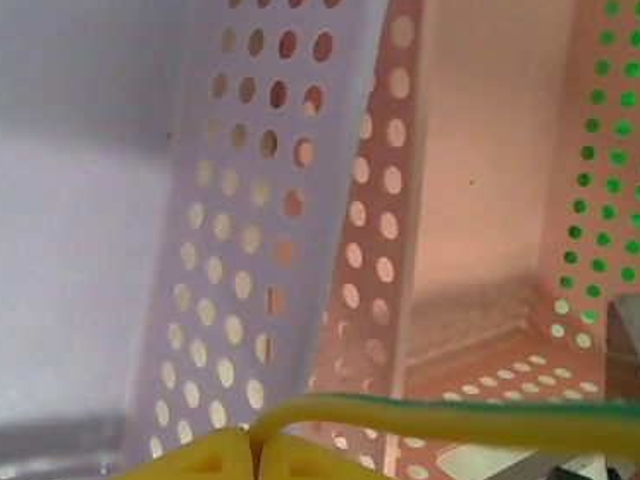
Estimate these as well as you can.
**Question:** Tell me how far it is between the surface at (332,301) and the surface at (131,417).
**Answer:** 91 mm

**Question:** Tell me how far it is between the surface at (491,343) and the surface at (560,26).
**Answer:** 177 mm

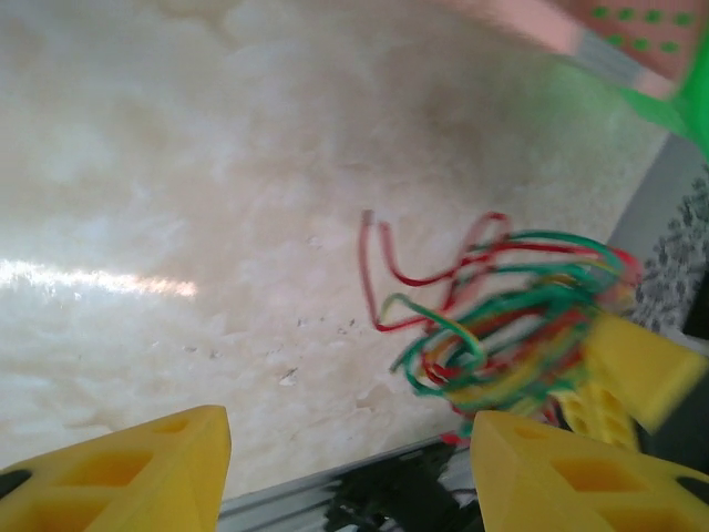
**Question:** Tell me how far it is between the surface at (339,129) and the surface at (664,289).
**Answer:** 585 mm

**Question:** Tell me how far it is between the surface at (609,343) and the surface at (114,266).
**Answer:** 197 mm

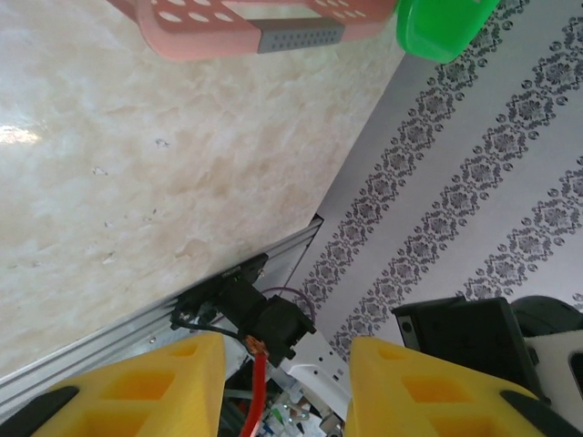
**Question:** Tell me how far it is between the surface at (298,83) and the surface at (102,259).
**Answer:** 258 mm

**Question:** Tell me how far it is between the surface at (34,122) and the surface at (547,320).
**Answer:** 319 mm

